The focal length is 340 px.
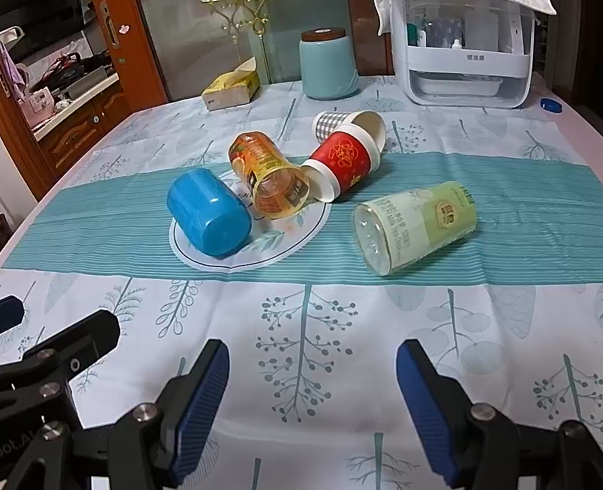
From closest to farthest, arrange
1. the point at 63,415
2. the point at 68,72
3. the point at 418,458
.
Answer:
the point at 63,415, the point at 418,458, the point at 68,72

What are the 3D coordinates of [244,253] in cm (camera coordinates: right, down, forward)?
(-5.9, 0.9, 35.1)

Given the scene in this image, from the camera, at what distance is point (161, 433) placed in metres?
0.071

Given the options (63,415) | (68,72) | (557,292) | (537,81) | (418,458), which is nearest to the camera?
(63,415)

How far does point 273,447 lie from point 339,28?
66.8 centimetres

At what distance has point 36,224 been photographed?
513mm

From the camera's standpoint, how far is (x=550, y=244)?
0.286 metres

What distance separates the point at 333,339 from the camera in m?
0.264

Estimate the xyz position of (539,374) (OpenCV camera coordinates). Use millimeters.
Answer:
(184, 100, 201)

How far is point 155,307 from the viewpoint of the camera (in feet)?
1.047

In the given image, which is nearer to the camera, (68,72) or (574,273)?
(574,273)

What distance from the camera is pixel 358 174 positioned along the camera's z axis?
0.373 metres

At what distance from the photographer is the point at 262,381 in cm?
24.6

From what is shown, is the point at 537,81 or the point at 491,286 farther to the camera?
the point at 537,81

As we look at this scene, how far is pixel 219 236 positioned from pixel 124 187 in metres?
0.306

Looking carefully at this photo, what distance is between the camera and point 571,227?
29.4 centimetres

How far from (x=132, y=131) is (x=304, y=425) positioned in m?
0.777

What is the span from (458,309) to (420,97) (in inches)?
17.09

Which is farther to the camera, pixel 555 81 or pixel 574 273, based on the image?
pixel 555 81

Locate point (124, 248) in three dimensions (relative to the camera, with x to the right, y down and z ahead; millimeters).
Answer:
(-231, 3, 398)

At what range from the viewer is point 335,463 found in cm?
19.2

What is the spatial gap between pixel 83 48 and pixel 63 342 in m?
2.682

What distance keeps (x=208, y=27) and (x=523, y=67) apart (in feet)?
2.371
